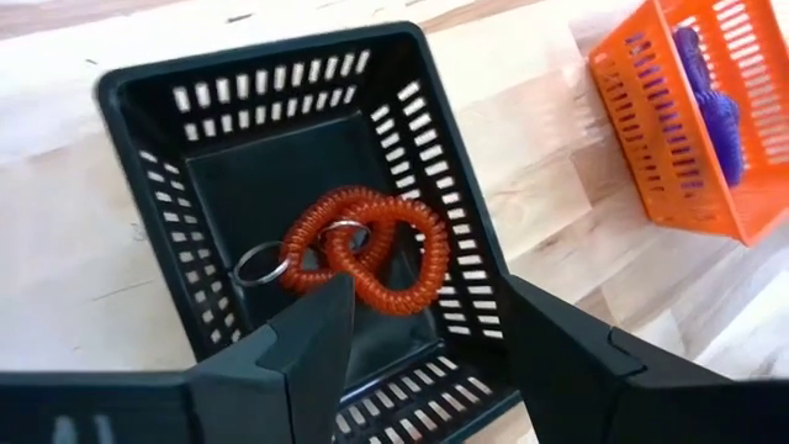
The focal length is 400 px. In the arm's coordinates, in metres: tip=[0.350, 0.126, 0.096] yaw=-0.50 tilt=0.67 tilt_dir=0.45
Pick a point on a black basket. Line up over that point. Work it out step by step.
Black basket: pixel (253, 127)
Spot straight below the gripper: (340, 297)
Gap right in the picture: about -0.045 m
Gap up in the picture: about 0.074 m
Picture right, in the arm's axes = (cos(yaw), sin(yaw)) = (cos(-0.50), sin(-0.50)) = (0.878, -0.479)
Picture up, in the arm's axes = (-sin(yaw), cos(yaw)) = (0.479, 0.878)
Move = gap right * picture right + gap up * picture up = -0.045 * (0.878, -0.479) + 0.074 * (0.479, 0.878) = (-0.004, 0.087) m
Goal = tip + move = (0.350, 0.126) + (-0.004, 0.087) = (0.346, 0.213) m
Length of the move = sqrt((-0.004)^2 + 0.087^2) = 0.087 m
Lined up to begin with (within 0.02 m)? 0.087 >= 0.02, so no
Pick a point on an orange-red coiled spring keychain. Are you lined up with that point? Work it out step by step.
Orange-red coiled spring keychain: pixel (354, 207)
Spot straight below the gripper: (340, 297)
Gap right in the picture: about -0.001 m
Gap up in the picture: about 0.039 m
Picture right, in the arm's axes = (cos(yaw), sin(yaw)) = (cos(-0.50), sin(-0.50)) = (0.878, -0.479)
Picture up, in the arm's axes = (-sin(yaw), cos(yaw)) = (0.479, 0.878)
Move = gap right * picture right + gap up * picture up = -0.001 * (0.878, -0.479) + 0.039 * (0.479, 0.878) = (0.018, 0.035) m
Goal = tip + move = (0.350, 0.126) + (0.018, 0.035) = (0.368, 0.161) m
Length of the move = sqrt(0.018^2 + 0.035^2) = 0.039 m
Lined up (within 0.02 m)? 0.039 >= 0.02, so no
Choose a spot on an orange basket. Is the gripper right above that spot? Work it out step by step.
Orange basket: pixel (692, 202)
Spot straight below the gripper: (340, 297)
Gap right in the picture: about 0.203 m
Gap up in the picture: about 0.055 m
Picture right, in the arm's axes = (cos(yaw), sin(yaw)) = (cos(-0.50), sin(-0.50)) = (0.878, -0.479)
Picture up, in the arm's axes = (-sin(yaw), cos(yaw)) = (0.479, 0.878)
Move = gap right * picture right + gap up * picture up = 0.203 * (0.878, -0.479) + 0.055 * (0.479, 0.878) = (0.205, -0.049) m
Goal = tip + move = (0.350, 0.126) + (0.205, -0.049) = (0.555, 0.077) m
Length of the move = sqrt(0.205^2 + (-0.049)^2) = 0.211 m
Lined up (within 0.02 m)? 0.211 >= 0.02, so no
